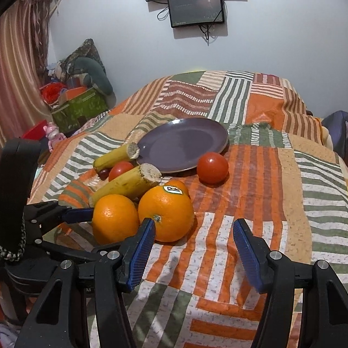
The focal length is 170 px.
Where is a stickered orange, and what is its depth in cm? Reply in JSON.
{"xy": [166, 213], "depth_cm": 16.3}
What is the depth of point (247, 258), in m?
0.08
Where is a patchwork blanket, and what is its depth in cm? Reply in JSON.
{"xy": [256, 175], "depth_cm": 24.9}
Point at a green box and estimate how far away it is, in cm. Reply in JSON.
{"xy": [79, 108], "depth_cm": 114.1}
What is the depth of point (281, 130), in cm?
38.6
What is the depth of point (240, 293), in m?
0.14
